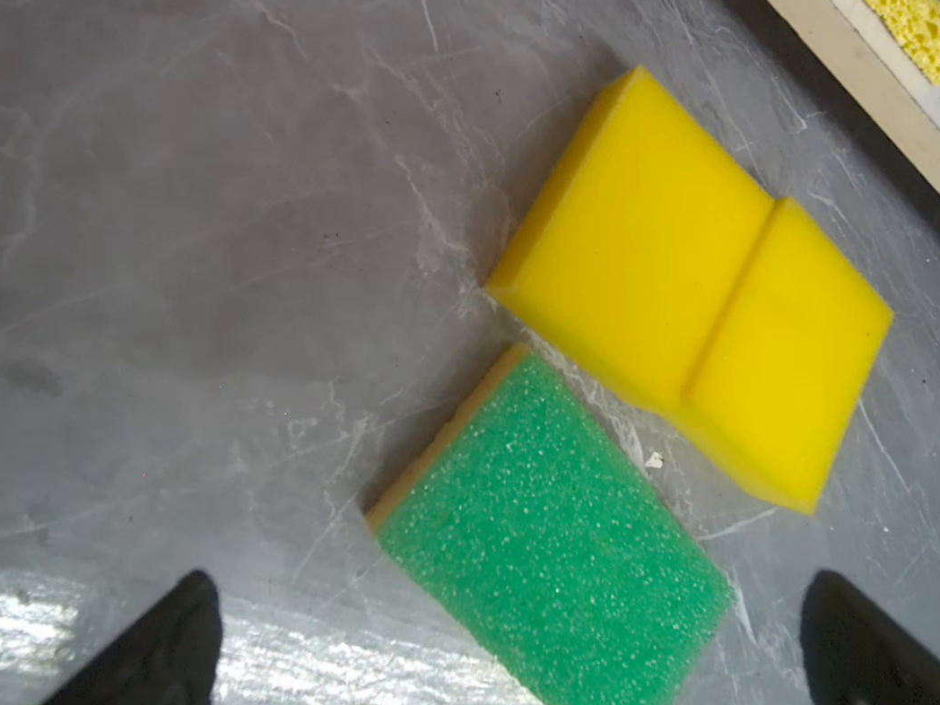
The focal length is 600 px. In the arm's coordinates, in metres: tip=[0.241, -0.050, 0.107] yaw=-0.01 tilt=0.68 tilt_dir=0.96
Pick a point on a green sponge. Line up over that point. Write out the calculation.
Green sponge: at (526, 524)
Spot straight below the gripper: (370, 470)
Gap right in the image ≈ 0.043 m
Gap up in the image ≈ -0.015 m
Image right, in the arm's axes = (cos(yaw), sin(yaw)) = (cos(-0.01), sin(-0.01)) = (1.000, -0.010)
Image up, in the arm's axes = (-sin(yaw), cos(yaw)) = (0.010, 1.000)
Move = gap right × image right + gap up × image up = 0.043 × (1.000, -0.010) + (-0.015) × (0.010, 1.000) = (0.043, -0.015) m
Goal = tip + move = (0.241, -0.050) + (0.043, -0.015) = (0.284, -0.065) m
Distance to move = √(0.043² + (-0.015)²) = 0.046 m
Already lined up (within 0.02 m)? 0.046 ≥ 0.02, so no
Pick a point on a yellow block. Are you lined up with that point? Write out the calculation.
Yellow block: at (682, 284)
Spot straight below the gripper: (370, 470)
Gap right in the image ≈ 0.097 m
Gap up in the image ≈ 0.054 m
Image right, in the arm's axes = (cos(yaw), sin(yaw)) = (cos(-0.01), sin(-0.01)) = (1.000, -0.010)
Image up, in the arm's axes = (-sin(yaw), cos(yaw)) = (0.010, 1.000)
Move = gap right × image right + gap up × image up = 0.097 × (1.000, -0.010) + 0.054 × (0.010, 1.000) = (0.098, 0.053) m
Goal = tip + move = (0.241, -0.050) + (0.098, 0.053) = (0.339, 0.003) m
Distance to move = √(0.098² + 0.053²) = 0.111 m
Lined up (within 0.02 m)? 0.111 ≥ 0.02, so no
